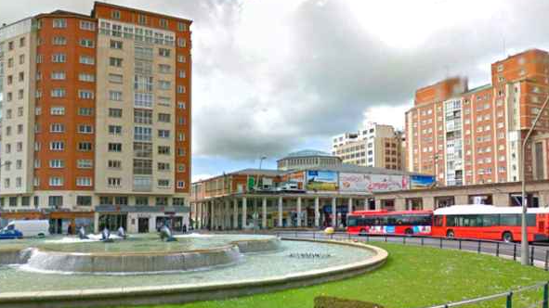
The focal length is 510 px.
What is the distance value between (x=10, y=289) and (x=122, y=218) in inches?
2487

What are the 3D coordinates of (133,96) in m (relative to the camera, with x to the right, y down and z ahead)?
(-22.11, -8.95, 80.37)

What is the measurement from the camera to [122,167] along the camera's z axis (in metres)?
78.3

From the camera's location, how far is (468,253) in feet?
96.4

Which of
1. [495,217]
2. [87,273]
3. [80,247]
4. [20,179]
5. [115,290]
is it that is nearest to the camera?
[115,290]

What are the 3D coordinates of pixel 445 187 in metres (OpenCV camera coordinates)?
(24.58, 4.88, 72.94)

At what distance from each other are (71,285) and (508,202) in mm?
57060

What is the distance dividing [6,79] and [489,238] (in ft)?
237

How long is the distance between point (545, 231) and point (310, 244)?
63.6ft

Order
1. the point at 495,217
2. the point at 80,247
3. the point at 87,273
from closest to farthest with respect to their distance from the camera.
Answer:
the point at 87,273 → the point at 80,247 → the point at 495,217

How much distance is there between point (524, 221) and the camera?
2448 centimetres

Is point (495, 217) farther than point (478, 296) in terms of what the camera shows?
Yes

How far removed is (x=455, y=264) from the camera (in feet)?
75.8

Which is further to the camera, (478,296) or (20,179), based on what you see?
(20,179)

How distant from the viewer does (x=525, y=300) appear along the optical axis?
14.0m

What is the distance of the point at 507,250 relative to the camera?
3470 cm

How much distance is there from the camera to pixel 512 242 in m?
42.8

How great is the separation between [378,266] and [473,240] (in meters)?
28.1

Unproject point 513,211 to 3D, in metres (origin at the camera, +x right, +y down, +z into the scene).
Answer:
(20.56, 5.00, 43.57)

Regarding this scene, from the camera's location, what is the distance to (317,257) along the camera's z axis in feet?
88.9

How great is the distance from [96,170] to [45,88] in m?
14.1

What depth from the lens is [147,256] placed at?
20.6m

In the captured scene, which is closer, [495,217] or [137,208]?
[495,217]
